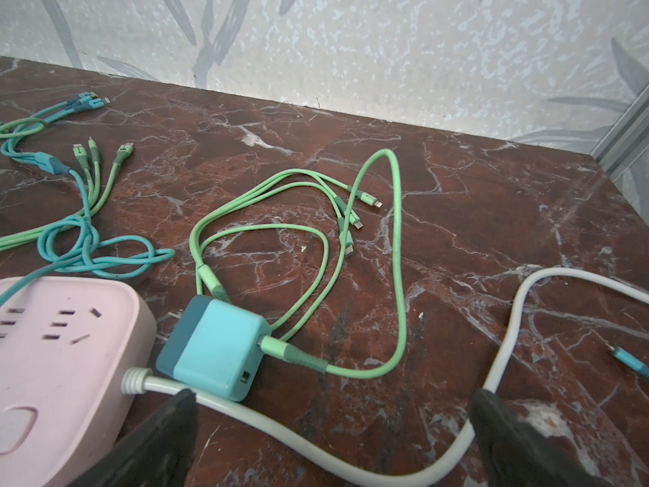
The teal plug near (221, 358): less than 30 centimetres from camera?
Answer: Yes
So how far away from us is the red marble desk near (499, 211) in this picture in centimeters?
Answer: 27.7
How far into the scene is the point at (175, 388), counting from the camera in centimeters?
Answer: 14.2
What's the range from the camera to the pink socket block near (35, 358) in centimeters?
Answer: 13.4
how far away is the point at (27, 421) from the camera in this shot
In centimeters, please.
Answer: 11.8
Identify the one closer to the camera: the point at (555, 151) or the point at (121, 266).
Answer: point at (121, 266)
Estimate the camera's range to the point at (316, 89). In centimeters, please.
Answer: 41.0
